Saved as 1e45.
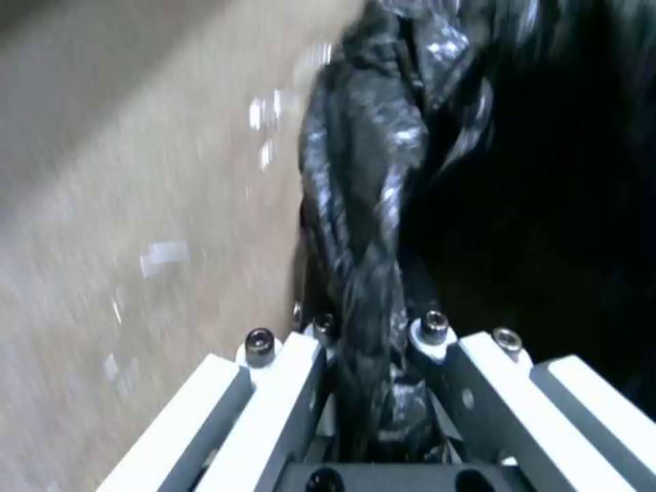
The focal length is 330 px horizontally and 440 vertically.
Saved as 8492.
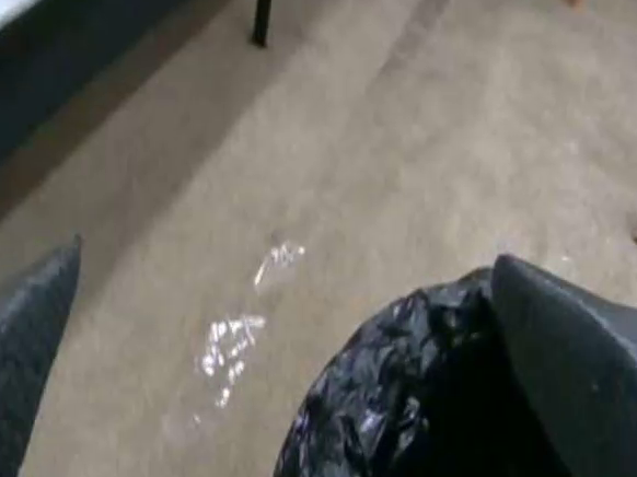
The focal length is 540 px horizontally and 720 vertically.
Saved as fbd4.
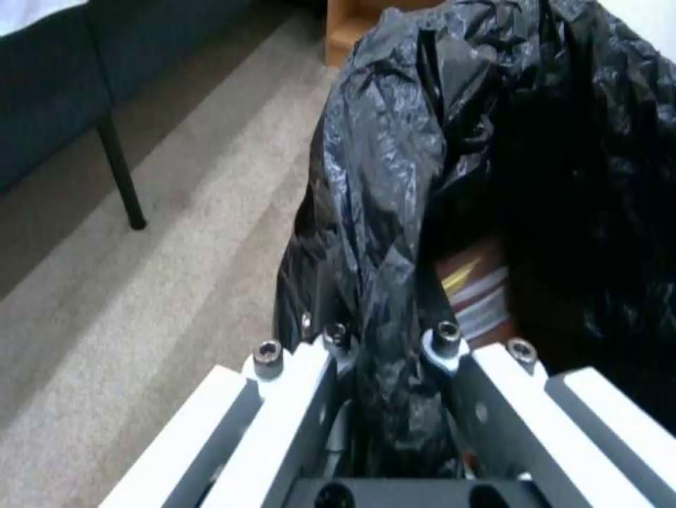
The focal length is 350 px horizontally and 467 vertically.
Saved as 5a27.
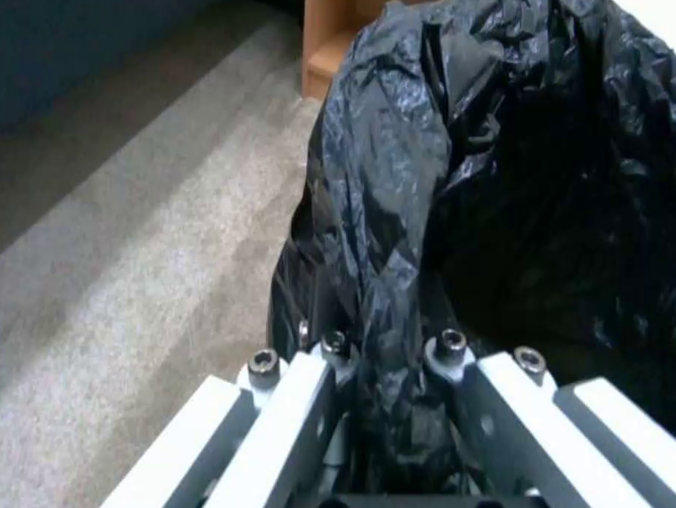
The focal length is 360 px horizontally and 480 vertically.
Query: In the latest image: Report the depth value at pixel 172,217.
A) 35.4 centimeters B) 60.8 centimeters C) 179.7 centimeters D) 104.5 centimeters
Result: B)
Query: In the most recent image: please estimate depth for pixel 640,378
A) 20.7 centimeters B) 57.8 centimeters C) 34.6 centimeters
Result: A)
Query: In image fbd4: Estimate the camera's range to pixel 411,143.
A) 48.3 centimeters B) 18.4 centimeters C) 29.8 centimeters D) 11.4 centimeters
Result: D)
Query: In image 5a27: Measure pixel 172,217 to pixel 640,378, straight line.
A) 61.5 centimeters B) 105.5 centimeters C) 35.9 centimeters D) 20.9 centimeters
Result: A)
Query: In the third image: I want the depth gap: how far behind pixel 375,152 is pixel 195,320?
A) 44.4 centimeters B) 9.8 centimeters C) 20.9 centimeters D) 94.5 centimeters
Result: A)
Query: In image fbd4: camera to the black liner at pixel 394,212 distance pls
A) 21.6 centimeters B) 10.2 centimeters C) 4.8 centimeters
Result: B)
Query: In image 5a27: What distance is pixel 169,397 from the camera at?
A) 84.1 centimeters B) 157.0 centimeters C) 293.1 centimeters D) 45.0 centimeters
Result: D)
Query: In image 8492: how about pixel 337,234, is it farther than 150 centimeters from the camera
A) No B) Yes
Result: A)
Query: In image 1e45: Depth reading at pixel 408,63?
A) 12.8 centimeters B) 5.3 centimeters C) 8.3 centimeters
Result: A)
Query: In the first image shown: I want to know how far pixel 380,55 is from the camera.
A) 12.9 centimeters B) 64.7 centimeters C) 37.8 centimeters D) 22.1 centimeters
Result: A)
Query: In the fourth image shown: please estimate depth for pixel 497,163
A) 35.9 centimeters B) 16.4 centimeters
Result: B)
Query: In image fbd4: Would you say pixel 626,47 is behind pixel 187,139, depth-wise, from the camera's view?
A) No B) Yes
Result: A)
